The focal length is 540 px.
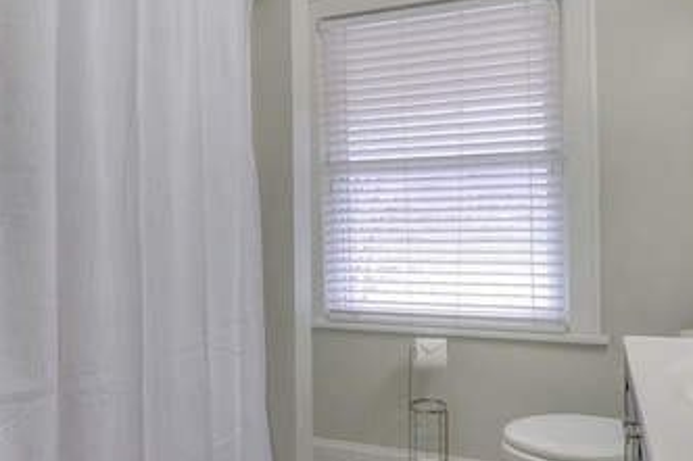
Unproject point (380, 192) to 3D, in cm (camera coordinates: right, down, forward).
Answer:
(16, -17, 240)

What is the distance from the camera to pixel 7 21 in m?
0.79

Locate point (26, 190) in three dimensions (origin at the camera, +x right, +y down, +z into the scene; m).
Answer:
(-0.49, -0.06, 0.82)

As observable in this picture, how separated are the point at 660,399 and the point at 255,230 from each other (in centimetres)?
107

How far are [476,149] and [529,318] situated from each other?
728mm

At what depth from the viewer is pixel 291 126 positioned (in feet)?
5.36

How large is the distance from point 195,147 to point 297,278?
0.56 meters

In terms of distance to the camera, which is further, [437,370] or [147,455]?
[437,370]

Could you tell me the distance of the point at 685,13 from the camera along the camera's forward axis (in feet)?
6.42

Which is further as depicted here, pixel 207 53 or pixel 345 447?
pixel 345 447

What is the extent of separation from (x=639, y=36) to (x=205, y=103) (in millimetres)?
1662

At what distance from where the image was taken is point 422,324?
7.70 feet

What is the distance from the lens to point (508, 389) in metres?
2.21

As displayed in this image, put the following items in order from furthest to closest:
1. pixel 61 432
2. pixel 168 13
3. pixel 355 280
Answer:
pixel 355 280
pixel 168 13
pixel 61 432

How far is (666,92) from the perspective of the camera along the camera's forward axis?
1982 millimetres

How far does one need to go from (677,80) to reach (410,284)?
1.30m

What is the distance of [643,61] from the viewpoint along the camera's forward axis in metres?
2.01

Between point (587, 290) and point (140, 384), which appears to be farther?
point (587, 290)

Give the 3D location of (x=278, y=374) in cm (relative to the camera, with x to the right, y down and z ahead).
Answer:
(-21, 44, 166)

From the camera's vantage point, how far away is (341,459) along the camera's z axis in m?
2.46

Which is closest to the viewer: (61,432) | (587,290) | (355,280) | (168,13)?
(61,432)

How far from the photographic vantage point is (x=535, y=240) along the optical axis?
2173 mm

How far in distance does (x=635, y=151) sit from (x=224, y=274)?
1.61 metres
